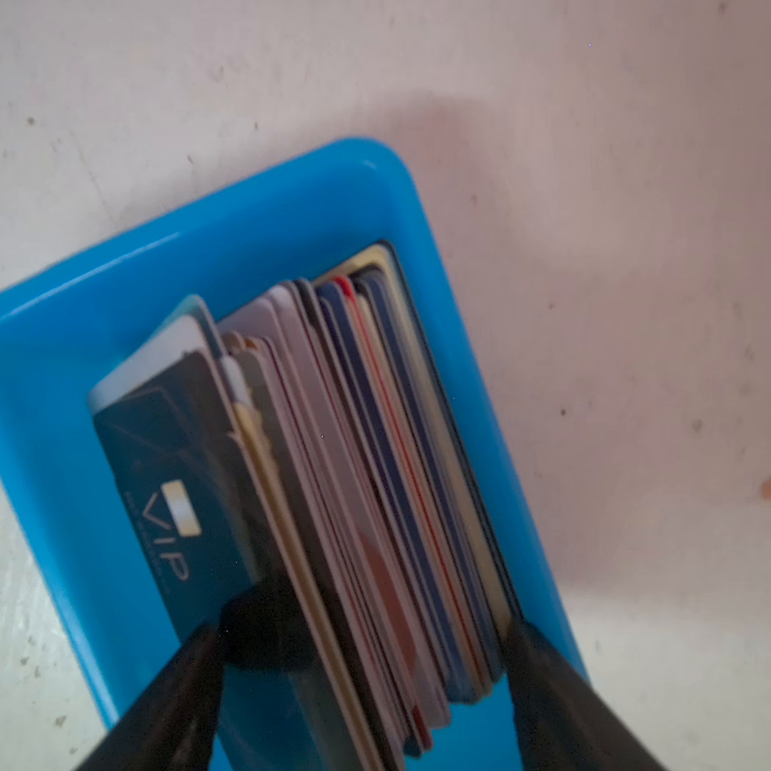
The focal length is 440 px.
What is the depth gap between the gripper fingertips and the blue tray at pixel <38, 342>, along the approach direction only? 0.032 m
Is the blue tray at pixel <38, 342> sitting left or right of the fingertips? left
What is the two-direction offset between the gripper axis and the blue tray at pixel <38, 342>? left 0.070 m; up 0.053 m
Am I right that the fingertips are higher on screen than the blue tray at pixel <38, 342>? no
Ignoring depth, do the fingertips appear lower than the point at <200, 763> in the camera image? no
